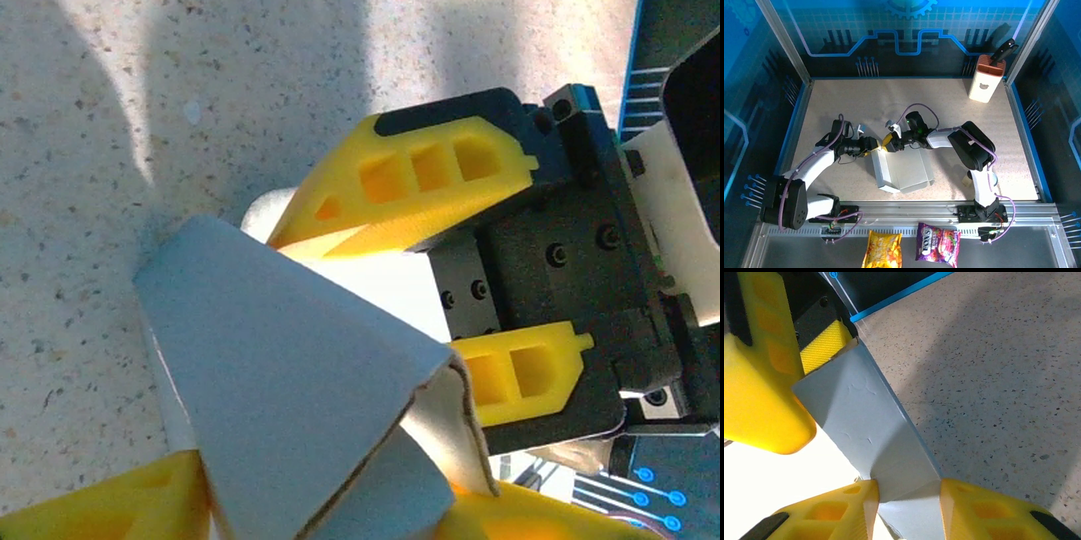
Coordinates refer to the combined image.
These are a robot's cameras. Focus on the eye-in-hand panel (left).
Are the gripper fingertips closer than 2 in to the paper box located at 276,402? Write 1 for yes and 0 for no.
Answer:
1
